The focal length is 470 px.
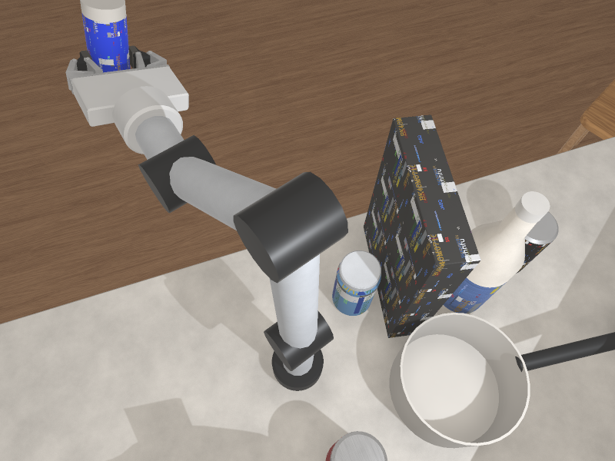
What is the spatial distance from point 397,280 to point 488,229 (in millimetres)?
136

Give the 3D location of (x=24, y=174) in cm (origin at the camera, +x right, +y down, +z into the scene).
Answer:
(-115.0, -22.6, 191.4)

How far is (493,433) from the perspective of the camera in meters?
0.632

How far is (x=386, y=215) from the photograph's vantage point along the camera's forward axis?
2.178 ft

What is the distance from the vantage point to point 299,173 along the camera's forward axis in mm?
1952

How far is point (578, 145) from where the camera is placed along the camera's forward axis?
2.058 m

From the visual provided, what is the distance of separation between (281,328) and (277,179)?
1475mm

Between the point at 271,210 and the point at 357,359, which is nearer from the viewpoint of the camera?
the point at 271,210

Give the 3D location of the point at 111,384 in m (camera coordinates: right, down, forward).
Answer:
(-0.288, 0.227, 0.693)

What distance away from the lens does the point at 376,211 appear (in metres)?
0.720

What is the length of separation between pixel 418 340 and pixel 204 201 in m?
0.463

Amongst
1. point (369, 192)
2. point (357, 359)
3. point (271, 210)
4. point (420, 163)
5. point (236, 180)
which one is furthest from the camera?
point (369, 192)

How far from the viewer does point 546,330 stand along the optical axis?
2.456ft

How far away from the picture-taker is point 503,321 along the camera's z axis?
2.474 ft

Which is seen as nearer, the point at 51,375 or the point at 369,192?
the point at 51,375

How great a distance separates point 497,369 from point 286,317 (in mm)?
405

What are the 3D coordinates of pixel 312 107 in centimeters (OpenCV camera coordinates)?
(2.3, -55.6, 212.2)

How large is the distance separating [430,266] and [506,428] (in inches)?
10.62

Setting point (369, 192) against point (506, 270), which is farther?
point (369, 192)

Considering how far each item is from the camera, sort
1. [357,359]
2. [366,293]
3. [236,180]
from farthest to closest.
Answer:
[357,359] → [366,293] → [236,180]

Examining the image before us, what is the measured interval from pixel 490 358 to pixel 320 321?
316mm

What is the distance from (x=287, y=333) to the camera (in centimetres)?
49.8

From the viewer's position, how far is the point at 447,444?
620 millimetres
